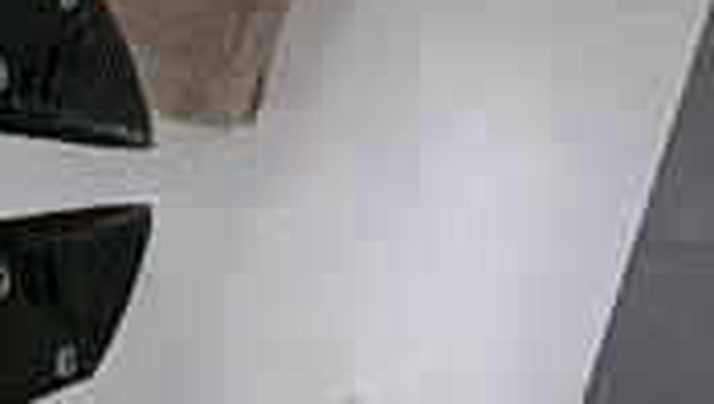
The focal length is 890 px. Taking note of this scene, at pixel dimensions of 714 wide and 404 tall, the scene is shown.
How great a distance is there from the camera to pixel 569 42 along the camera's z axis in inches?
12.43

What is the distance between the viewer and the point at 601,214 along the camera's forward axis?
34.4cm

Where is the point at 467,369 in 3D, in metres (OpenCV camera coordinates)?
(0.043, 0.064, 0.342)

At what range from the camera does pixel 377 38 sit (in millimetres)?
290

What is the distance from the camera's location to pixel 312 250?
0.305 meters

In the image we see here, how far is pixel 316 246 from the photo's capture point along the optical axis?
304 millimetres

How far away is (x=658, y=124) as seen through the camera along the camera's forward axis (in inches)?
13.43

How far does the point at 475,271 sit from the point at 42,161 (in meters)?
0.154

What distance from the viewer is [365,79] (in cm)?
29.3

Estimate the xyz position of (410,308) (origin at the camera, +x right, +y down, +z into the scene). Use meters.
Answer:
(0.020, 0.039, 0.325)

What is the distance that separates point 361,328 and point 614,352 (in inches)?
48.68

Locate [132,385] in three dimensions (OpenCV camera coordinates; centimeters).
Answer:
(-7.1, 5.9, 29.5)

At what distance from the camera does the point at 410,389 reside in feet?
1.102

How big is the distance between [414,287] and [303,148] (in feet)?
0.225

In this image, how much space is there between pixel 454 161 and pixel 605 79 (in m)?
0.068

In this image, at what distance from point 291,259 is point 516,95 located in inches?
3.86

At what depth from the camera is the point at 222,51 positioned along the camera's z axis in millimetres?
267
